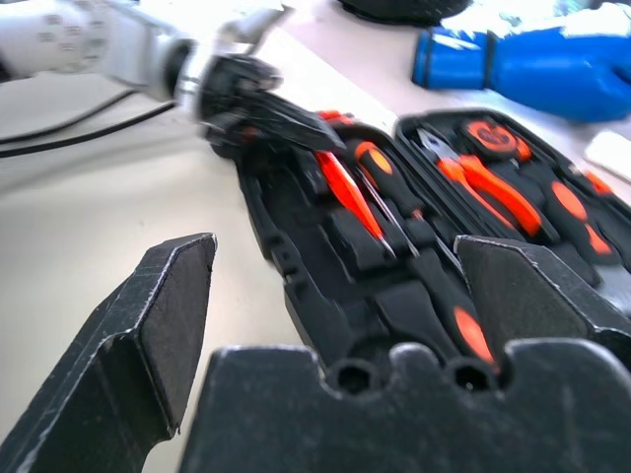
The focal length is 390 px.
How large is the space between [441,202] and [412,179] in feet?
0.100

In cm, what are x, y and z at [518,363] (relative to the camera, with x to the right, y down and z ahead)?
(2.7, 1.7, 5.1)

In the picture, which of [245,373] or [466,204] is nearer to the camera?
[245,373]

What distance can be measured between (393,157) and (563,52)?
19.5cm

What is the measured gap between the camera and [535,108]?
0.389 m

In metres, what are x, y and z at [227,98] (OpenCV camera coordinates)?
(-0.054, -0.090, 0.252)

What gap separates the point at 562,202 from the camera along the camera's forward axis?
0.954 ft

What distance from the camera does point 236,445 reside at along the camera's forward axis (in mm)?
42

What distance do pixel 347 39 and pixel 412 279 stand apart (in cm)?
34.9

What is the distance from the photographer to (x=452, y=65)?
0.383 metres

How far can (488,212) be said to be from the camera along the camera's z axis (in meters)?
0.272

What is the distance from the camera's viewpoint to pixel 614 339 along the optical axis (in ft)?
0.188

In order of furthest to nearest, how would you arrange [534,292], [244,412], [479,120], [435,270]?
[479,120]
[435,270]
[534,292]
[244,412]

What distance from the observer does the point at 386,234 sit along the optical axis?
251mm

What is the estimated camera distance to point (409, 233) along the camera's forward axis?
25.5cm

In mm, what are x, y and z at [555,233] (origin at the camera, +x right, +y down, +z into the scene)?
(169, -2, 269)

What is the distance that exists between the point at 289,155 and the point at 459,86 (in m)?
0.216

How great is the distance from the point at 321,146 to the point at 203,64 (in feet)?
0.295

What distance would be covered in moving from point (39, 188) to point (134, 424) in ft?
0.846

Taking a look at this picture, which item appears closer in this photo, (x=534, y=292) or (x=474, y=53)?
(x=534, y=292)

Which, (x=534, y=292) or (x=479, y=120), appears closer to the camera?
(x=534, y=292)

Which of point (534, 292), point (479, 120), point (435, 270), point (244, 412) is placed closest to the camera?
point (244, 412)

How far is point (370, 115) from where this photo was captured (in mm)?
342
